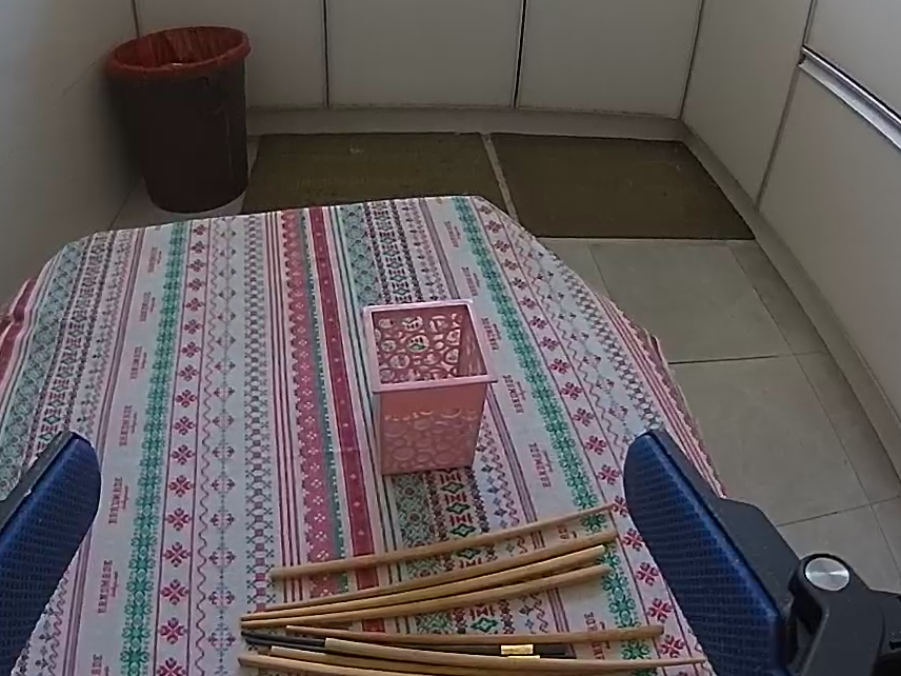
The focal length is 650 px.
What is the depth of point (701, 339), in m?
0.90
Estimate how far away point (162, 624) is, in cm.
34.6
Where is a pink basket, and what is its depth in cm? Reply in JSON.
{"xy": [426, 358], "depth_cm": 46.0}
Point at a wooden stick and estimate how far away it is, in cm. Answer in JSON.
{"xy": [484, 538], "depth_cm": 39.6}
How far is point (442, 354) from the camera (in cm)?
46.2
